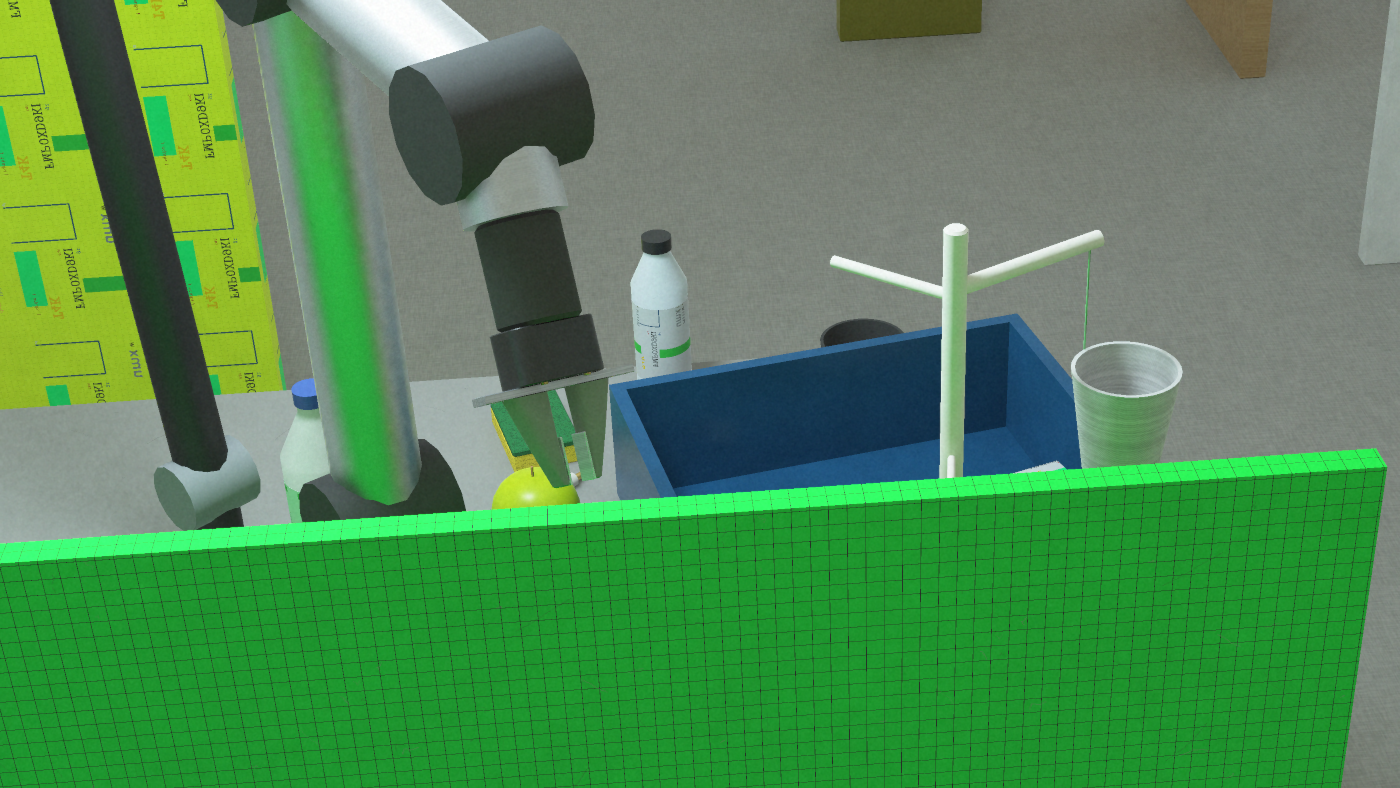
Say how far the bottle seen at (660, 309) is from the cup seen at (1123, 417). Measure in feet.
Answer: 2.2 ft
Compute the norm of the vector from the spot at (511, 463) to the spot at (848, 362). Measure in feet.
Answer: 1.1 ft
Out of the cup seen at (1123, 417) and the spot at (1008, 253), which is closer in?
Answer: the cup seen at (1123, 417)
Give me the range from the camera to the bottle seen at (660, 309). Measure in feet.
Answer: 7.0 ft
